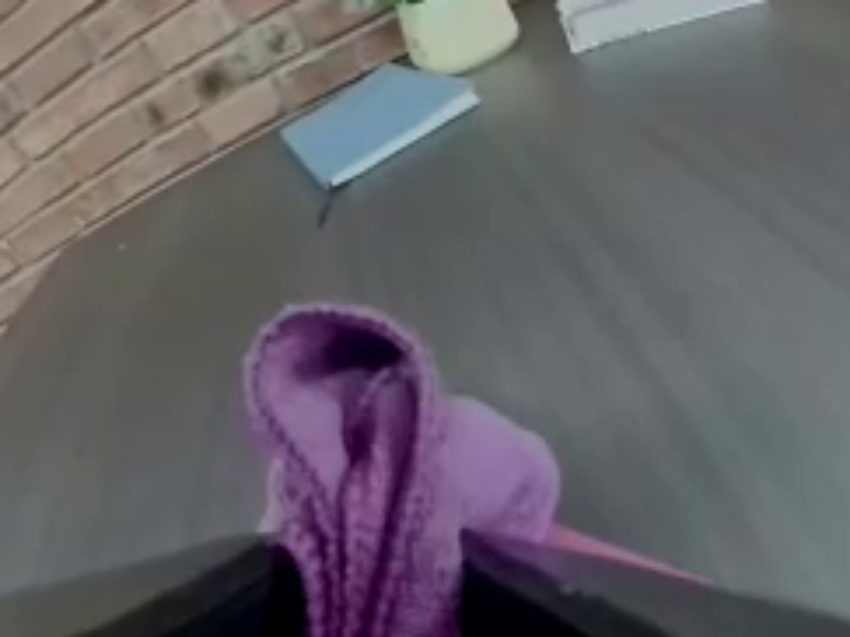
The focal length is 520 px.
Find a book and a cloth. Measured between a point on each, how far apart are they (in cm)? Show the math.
Book: pixel (397, 106), depth ≈ 46.6 cm
Cloth: pixel (372, 505), depth ≈ 8.6 cm
Offset in the image plane ≈ 19.8 cm
Depth offset = 46.6 - 8.6 = 38.0 cm
Straight-line distance = sqrt(offset in the image plane^2 + depth offset^2) = sqrt(19.8^2 + 38.0^2) = 42.8 cm
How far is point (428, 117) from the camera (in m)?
0.42
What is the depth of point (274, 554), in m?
0.08
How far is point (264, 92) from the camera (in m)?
0.64
